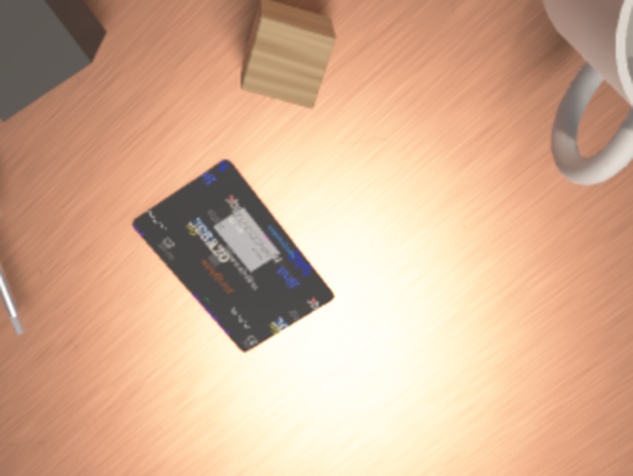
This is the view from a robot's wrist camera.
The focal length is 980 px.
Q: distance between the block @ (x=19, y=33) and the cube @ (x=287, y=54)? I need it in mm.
About 97 millimeters

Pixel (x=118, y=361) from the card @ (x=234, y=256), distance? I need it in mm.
About 80 millimeters

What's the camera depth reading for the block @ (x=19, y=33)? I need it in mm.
About 349 millimeters

